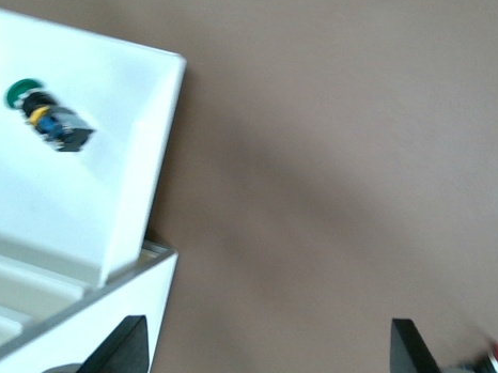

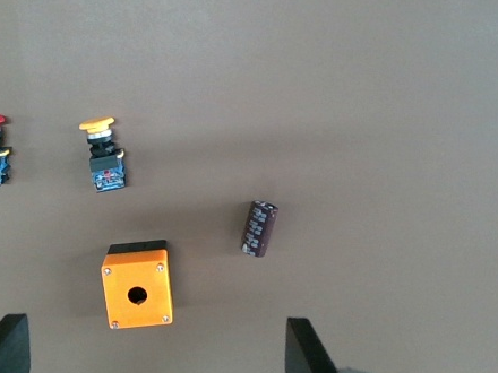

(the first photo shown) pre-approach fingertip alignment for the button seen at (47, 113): 9 in left, 4 in up
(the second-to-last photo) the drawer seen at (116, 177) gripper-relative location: 7 in left, 1 in up, 11 in forward
